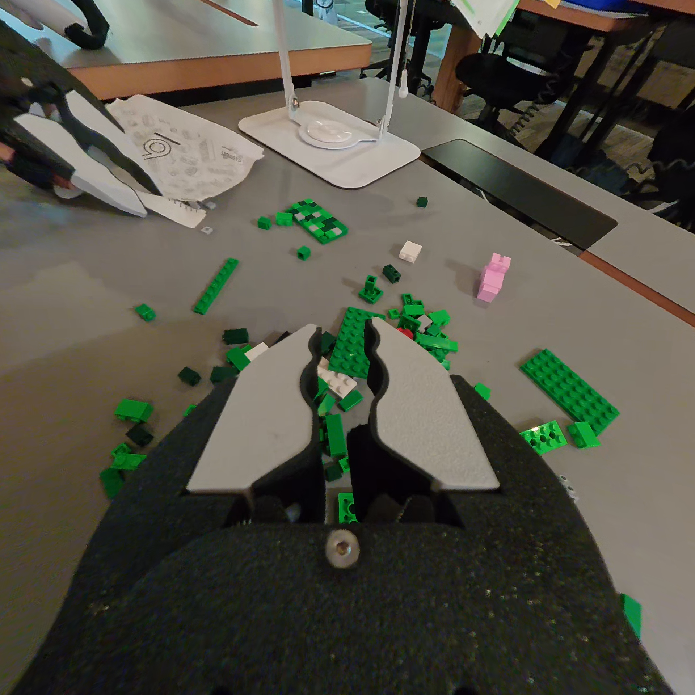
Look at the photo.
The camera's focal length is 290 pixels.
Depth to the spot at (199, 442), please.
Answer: It's 7.3 centimeters away.
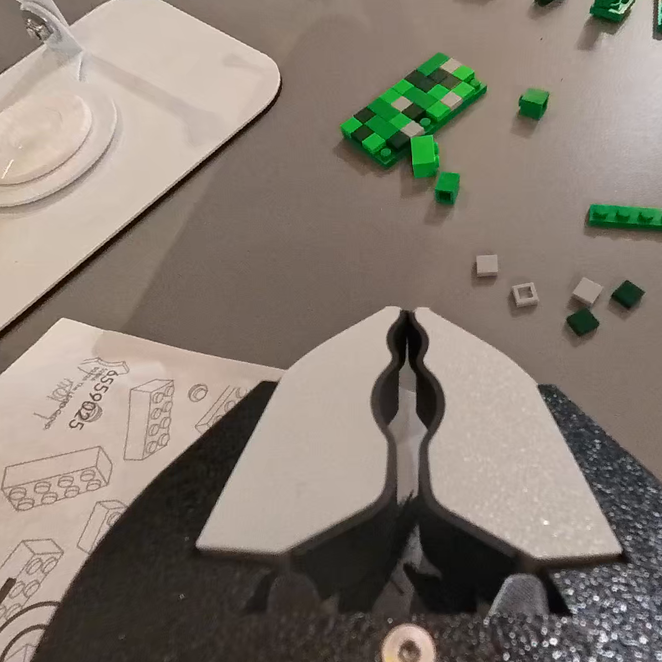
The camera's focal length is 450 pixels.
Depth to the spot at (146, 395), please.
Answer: It's 18.1 centimeters away.
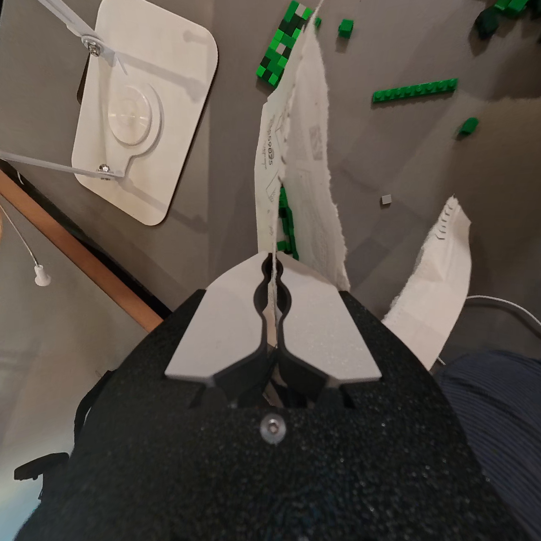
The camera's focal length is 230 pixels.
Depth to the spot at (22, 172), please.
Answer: It's 35.6 centimeters away.
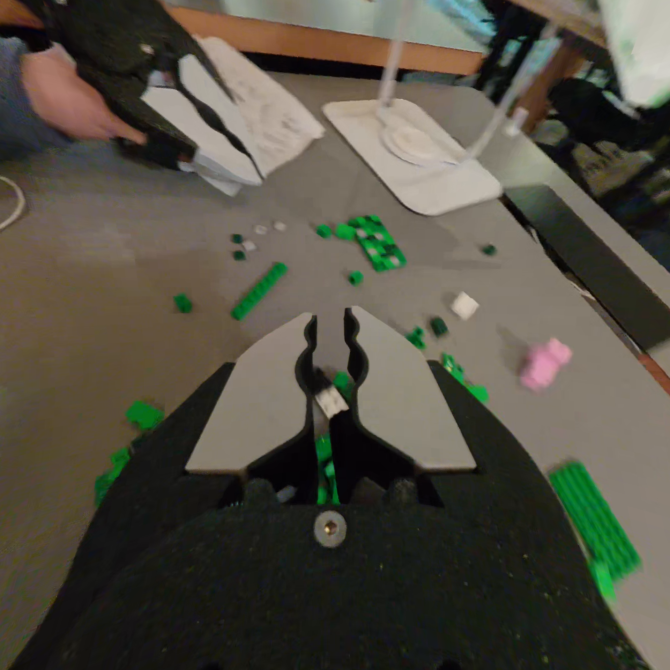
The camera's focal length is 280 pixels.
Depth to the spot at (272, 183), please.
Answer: It's 28.9 centimeters away.
